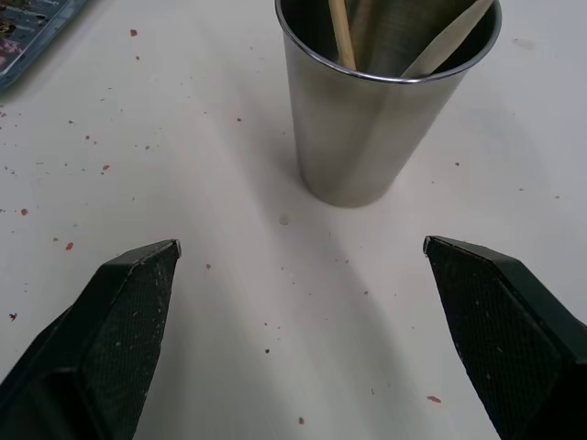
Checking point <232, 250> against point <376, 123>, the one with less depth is point <376, 123>.
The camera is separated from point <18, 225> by 17.8 centimetres.
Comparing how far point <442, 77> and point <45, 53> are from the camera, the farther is point <45, 53>.
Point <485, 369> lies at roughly 7.4 centimetres from the camera.
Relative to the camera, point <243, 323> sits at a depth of 15.8 centimetres.
